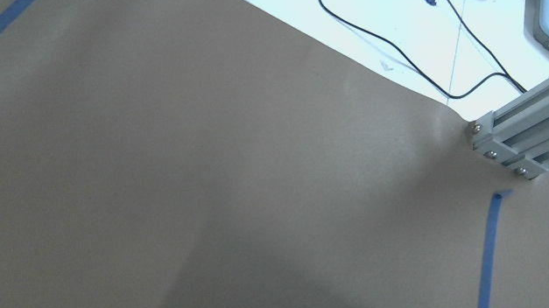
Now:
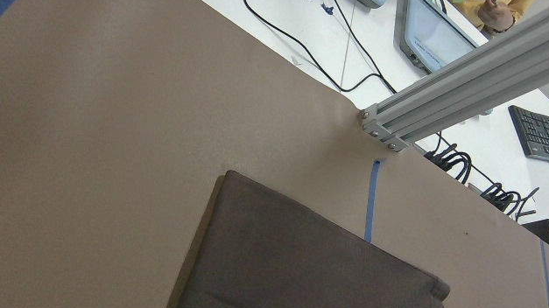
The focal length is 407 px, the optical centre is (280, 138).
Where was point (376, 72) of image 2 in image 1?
[500, 70]
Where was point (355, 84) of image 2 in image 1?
[469, 88]
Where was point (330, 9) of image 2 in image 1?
out of view
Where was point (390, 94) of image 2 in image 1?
[521, 98]
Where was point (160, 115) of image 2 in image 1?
[178, 148]
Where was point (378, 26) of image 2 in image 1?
[501, 13]
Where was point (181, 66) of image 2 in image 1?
[212, 83]
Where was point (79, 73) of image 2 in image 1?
[79, 103]
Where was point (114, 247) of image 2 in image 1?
out of view
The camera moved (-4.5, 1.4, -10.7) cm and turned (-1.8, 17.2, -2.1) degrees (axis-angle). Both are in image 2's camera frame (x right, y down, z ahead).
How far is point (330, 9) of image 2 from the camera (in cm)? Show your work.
Same point in image 1: out of view, so can't triangulate
Depth ~ 76.5 cm
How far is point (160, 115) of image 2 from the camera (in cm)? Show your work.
Same point in image 1: (178, 148)
Lens distortion: small
Without the rotation = (178, 148) rotated by (1.8, -17.2, 2.1) degrees = (33, 129)
Shift in x = 33 - 160 = -127 px
Pixels from centre = 33 - 280 = -247 px
Depth = (focal length * move right - pixels from centre * move ahead) / shift = (407 * (-4.5) - (-247) * (-10.7)) / (-127) = (-1831.5 - 2642.9) / (-127) = -4474.4 / (-127) = 35.2 cm
